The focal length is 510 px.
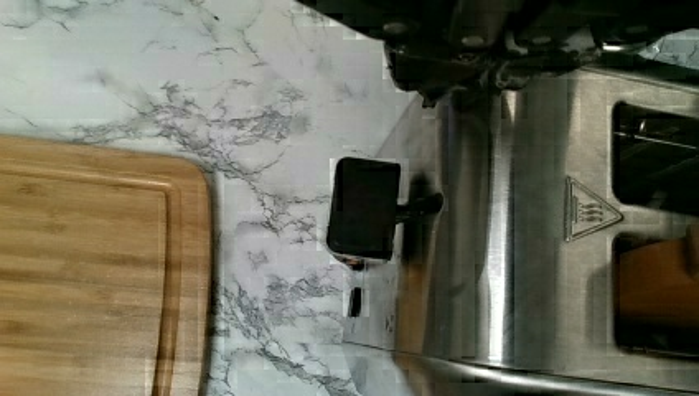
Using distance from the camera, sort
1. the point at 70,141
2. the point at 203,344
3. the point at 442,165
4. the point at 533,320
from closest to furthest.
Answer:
the point at 533,320 → the point at 442,165 → the point at 203,344 → the point at 70,141

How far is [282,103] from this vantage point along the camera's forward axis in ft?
1.189

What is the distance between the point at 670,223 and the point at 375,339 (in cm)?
12.1

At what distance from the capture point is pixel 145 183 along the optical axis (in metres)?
0.317

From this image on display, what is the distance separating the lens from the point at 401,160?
0.743 ft

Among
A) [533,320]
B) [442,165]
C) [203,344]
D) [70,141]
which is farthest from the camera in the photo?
[70,141]

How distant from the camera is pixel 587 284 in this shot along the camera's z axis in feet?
0.538

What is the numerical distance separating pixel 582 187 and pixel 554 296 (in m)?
0.037

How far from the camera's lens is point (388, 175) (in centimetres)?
19.5

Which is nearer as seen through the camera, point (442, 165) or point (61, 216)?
point (442, 165)

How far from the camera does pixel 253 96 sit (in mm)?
360

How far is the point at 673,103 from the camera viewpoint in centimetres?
18.3

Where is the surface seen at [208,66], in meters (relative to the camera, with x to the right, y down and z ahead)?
(-0.106, -0.089, 0.361)

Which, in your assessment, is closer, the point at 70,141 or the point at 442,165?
the point at 442,165

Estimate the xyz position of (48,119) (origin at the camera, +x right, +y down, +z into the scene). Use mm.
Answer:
(-204, -48, 336)

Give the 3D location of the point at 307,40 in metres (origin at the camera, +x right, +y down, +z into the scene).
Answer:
(-0.037, -0.113, 0.378)

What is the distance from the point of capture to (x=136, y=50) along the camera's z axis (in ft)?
1.172

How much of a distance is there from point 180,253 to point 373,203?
16.8 centimetres

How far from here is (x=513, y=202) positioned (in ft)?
0.556

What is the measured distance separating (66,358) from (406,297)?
213 millimetres

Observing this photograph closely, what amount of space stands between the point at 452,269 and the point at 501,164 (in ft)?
0.130

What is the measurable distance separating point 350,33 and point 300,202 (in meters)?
0.137

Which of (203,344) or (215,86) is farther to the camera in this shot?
(215,86)
